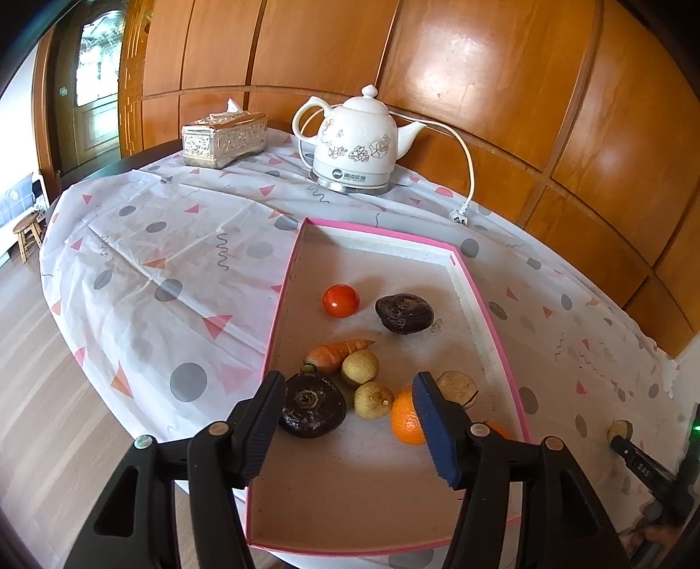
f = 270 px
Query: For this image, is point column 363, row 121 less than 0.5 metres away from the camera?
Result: Yes
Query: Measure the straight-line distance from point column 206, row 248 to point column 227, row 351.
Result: Approximately 144 millimetres
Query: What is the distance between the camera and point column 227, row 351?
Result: Approximately 187 millimetres
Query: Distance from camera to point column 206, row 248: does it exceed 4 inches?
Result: Yes
